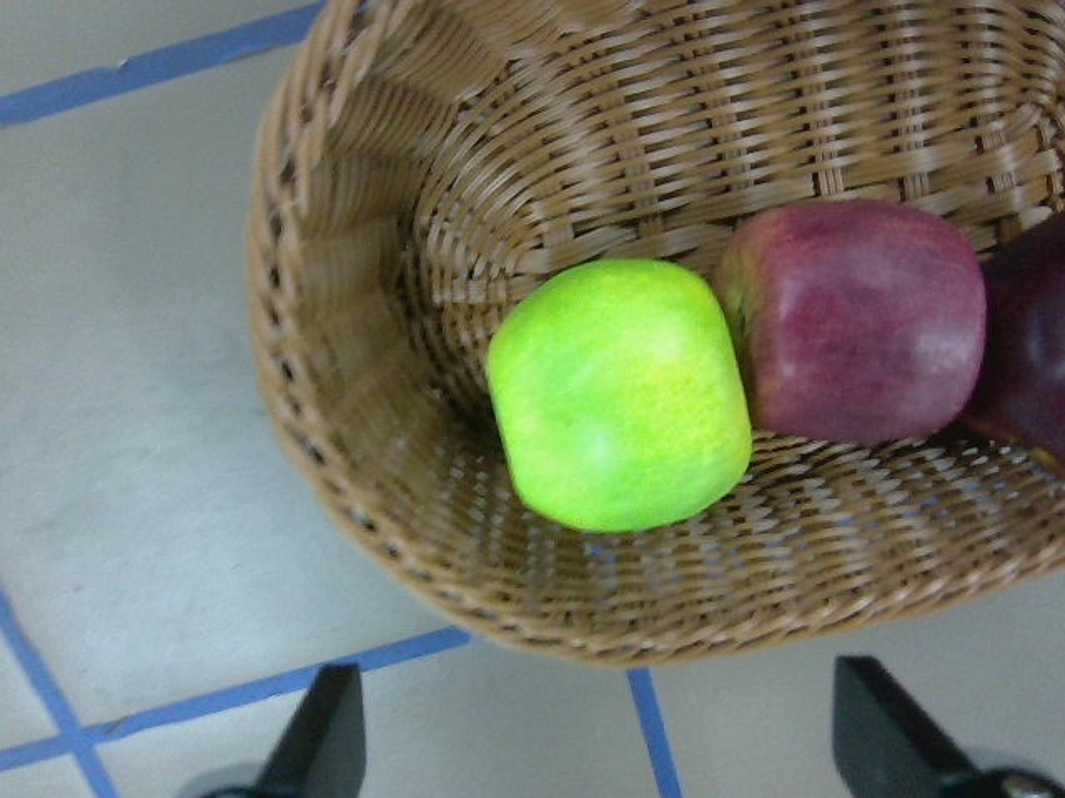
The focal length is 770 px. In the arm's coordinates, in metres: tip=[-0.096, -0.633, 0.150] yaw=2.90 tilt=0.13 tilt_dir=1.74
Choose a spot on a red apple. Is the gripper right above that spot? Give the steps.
Red apple: at (857, 325)
Where the gripper would land: (562, 536)
Offset right in the image: about 0.081 m
Offset up in the image: about 0.065 m
Image right, in the arm's axes = (cos(yaw), sin(yaw)) = (cos(2.90), sin(2.90)) = (-0.971, 0.239)
Image up, in the arm's axes = (-sin(yaw), cos(yaw)) = (-0.239, -0.971)
Move = offset right * image right + offset up * image up = 0.081 * (-0.971, 0.239) + 0.065 * (-0.239, -0.971) = (-0.094, -0.044) m
New position = tip + move = (-0.096, -0.633) + (-0.094, -0.044) = (-0.190, -0.677) m
Length of the move = sqrt((-0.094)^2 + (-0.044)^2) = 0.104 m
Lined up (within 0.02 m)? 0.104 >= 0.02, so no
